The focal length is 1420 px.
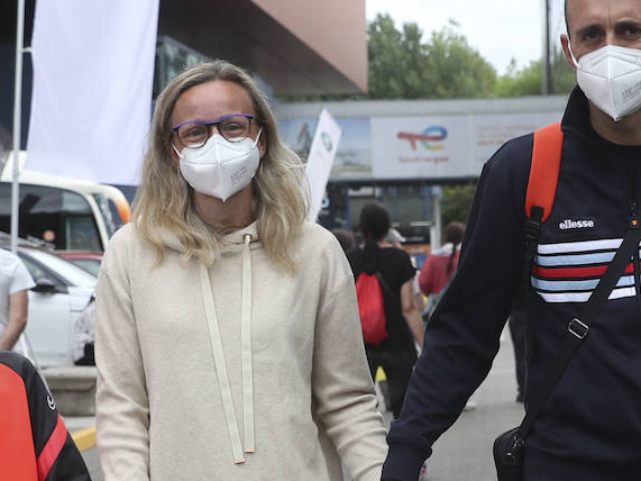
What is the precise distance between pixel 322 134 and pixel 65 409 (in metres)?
4.67

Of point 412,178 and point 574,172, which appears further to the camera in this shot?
point 412,178

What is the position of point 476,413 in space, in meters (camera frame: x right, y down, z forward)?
(1.56, 1.73, 14.16)

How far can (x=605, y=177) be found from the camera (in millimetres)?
2970

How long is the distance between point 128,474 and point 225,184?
2.15 feet

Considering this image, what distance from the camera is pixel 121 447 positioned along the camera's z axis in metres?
3.02

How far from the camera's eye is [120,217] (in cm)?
2553

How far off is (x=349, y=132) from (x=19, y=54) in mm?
40011

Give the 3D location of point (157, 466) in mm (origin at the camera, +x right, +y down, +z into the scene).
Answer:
(-345, 479, 3003)

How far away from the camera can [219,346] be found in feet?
9.85

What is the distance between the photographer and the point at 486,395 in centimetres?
1620

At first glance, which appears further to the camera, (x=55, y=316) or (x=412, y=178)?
(x=412, y=178)

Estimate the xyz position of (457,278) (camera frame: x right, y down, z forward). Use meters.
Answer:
(0.29, 0.08, 3.03)

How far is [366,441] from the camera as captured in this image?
3122 mm

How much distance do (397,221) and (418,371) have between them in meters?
61.3

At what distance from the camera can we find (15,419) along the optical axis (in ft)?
10.5

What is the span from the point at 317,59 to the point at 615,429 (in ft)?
162

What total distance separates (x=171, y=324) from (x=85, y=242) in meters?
22.5

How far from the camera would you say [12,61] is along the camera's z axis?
3964cm

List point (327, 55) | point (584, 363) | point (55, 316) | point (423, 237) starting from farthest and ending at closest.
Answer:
point (423, 237), point (327, 55), point (55, 316), point (584, 363)

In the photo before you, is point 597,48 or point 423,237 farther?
point 423,237

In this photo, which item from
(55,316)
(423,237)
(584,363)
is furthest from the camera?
(423,237)

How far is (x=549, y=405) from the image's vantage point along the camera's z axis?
9.52 ft
